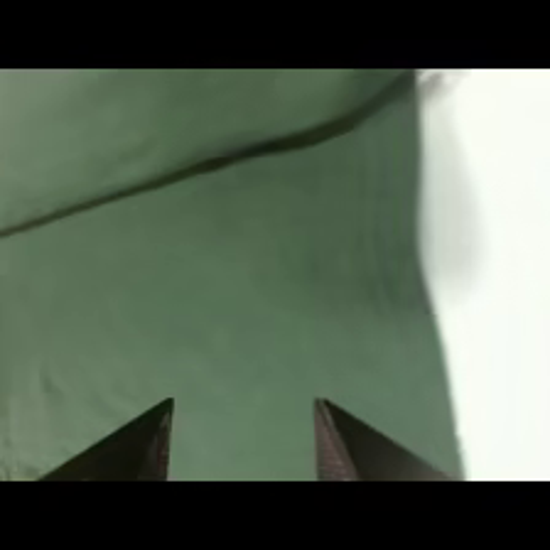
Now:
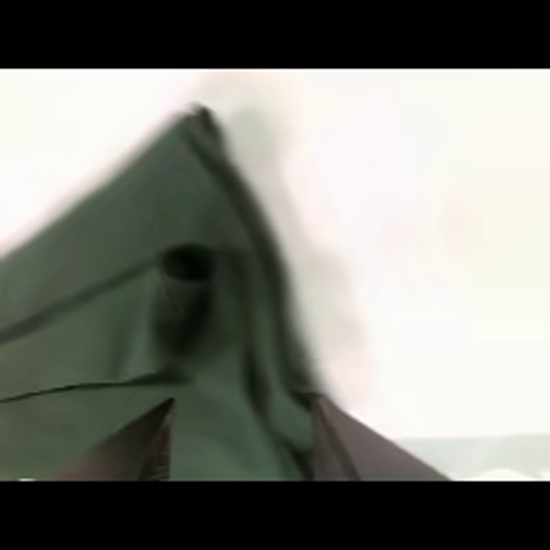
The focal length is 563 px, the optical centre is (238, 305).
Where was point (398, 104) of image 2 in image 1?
out of view
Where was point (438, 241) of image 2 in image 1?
out of view
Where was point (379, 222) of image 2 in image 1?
out of view
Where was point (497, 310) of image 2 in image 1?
out of view
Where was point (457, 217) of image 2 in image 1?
out of view
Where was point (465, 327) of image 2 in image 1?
out of view
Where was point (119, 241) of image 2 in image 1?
out of view
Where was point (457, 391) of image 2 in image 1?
out of view
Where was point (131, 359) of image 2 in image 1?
out of view
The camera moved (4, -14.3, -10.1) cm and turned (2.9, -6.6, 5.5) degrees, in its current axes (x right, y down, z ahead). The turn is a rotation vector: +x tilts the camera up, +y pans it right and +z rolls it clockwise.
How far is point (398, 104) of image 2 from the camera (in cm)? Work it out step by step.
Match in image 1: out of view, so can't triangulate
Estimated depth ≈ 19.0 cm
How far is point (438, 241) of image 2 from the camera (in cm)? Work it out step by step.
Match in image 1: out of view, so can't triangulate
Estimated depth ≈ 19.8 cm
